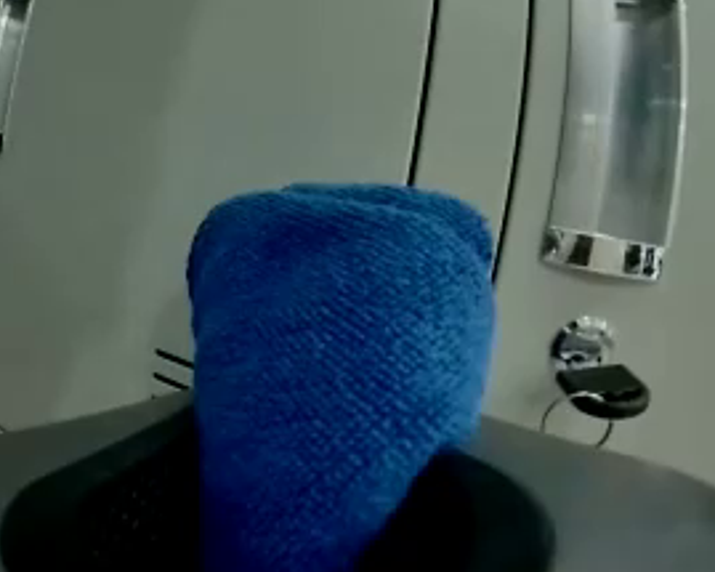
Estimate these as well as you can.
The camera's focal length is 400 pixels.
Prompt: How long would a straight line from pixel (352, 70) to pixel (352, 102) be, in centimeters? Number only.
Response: 1.1

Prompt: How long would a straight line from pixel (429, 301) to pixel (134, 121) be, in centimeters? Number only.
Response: 14.0

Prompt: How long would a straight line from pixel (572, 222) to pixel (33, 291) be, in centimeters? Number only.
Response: 23.5

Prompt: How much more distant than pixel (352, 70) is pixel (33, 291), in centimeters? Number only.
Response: 4.4

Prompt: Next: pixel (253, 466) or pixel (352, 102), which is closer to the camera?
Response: pixel (253, 466)

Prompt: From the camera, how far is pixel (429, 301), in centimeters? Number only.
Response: 7.1

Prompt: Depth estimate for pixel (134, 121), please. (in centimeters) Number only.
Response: 13.7

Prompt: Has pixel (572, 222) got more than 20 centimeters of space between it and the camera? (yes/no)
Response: No.

